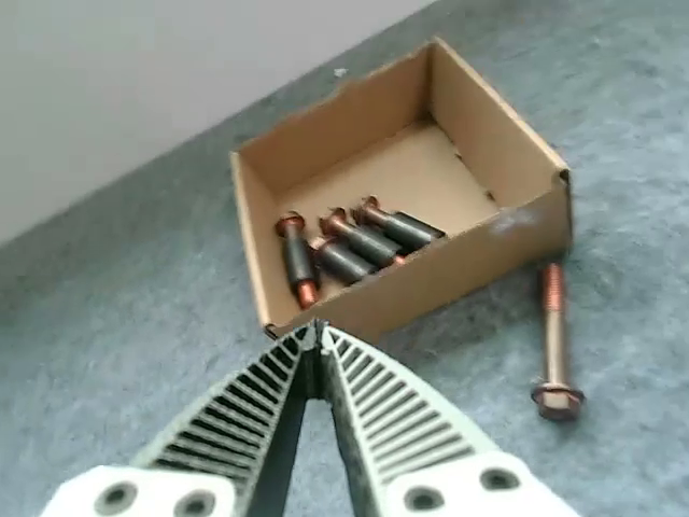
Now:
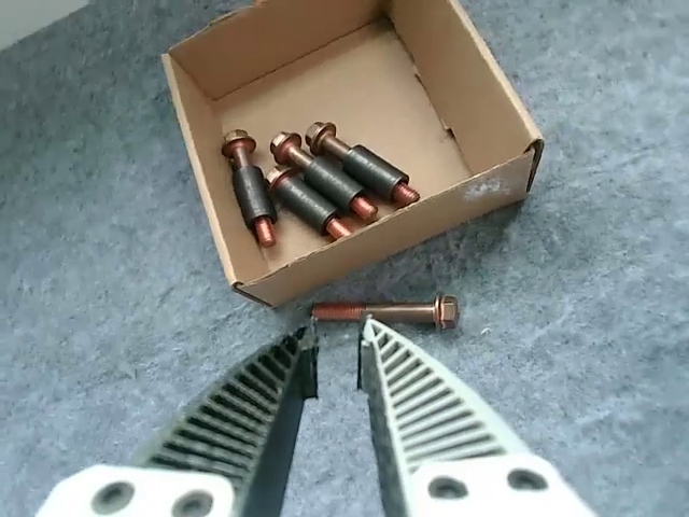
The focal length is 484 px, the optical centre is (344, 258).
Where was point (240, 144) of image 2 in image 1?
[291, 223]
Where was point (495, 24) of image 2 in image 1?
[531, 107]
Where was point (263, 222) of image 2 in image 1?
[305, 284]
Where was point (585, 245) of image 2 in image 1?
[642, 285]
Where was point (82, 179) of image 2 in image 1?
[157, 269]
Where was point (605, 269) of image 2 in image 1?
[669, 308]
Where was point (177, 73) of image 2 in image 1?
[242, 167]
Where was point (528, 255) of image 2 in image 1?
[577, 300]
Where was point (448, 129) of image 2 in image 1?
[487, 193]
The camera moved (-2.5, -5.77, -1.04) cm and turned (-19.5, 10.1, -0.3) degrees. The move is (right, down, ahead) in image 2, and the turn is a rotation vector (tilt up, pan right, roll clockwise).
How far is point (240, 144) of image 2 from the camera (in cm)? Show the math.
Match in image 1: (291, 223)
Lens distortion: small
Corrected for the turn = (291, 223) rotated by (19.5, -10.1, 0.3) degrees = (193, 40)
Parallax in y = 40 − 144 = -104 px
Pixels from centre = 40 − 258 = -218 px
Depth = (focal length × move down − pixels from centre × move ahead) ÷ parallax = (484 × (-5.77) − (-218) × (-1.04)) ÷ (-104) = (-2792.68 − 226.72) ÷ (-104) = -3019.4 ÷ (-104) = 29.0 cm
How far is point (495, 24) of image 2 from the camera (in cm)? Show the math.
Match in image 1: (531, 107)
Lens distortion: small
Corrected for the turn = (531, 107) rotated by (19.5, -10.1, 0.3) degrees = (464, -88)
Parallax in y = -88 − 24 = -112 px
Pixels from centre = -88 − 258 = -346 px
Depth = (focal length × move down − pixels from centre × move ahead) ÷ parallax = (484 × (-5.77) − (-346) × (-1.04)) ÷ (-112) = (-2792.68 − 359.84) ÷ (-112) = -3152.52 ÷ (-112) = 28.1 cm
